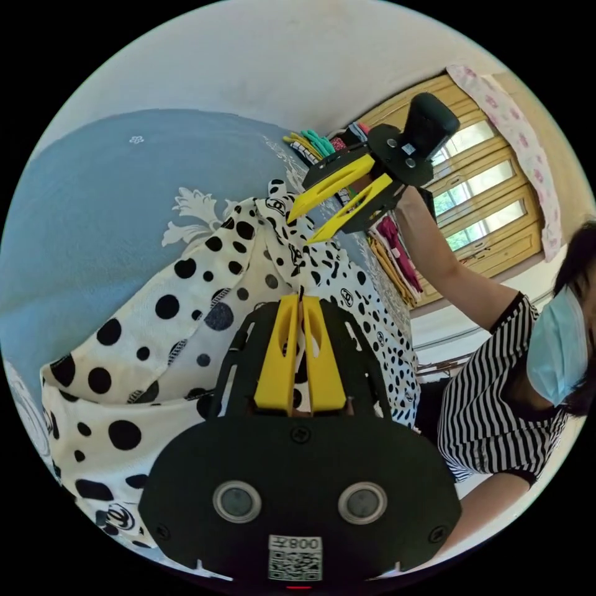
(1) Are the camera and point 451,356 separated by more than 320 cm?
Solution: Nope.
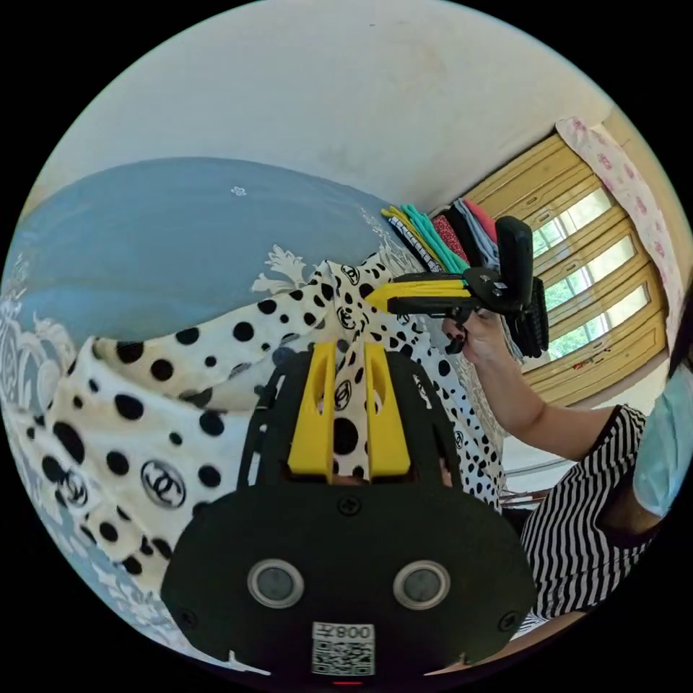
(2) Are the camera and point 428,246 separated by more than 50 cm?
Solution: Yep.
